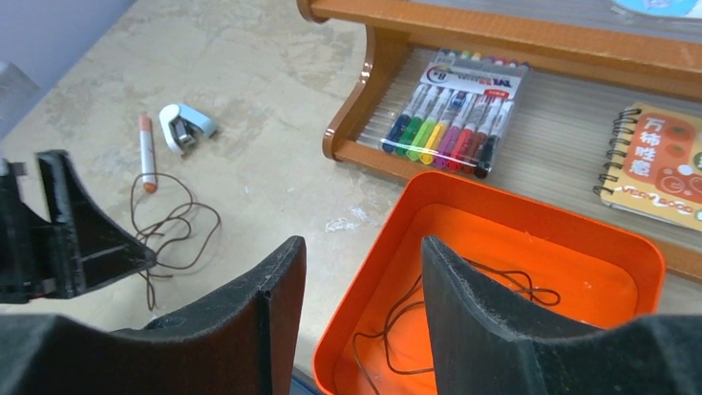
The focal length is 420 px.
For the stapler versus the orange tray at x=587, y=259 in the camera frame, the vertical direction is up.
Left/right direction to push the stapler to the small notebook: right.
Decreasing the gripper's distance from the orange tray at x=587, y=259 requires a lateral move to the right.
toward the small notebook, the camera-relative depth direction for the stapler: closer
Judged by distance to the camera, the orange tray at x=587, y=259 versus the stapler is closer.
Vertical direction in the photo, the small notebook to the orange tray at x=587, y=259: down.
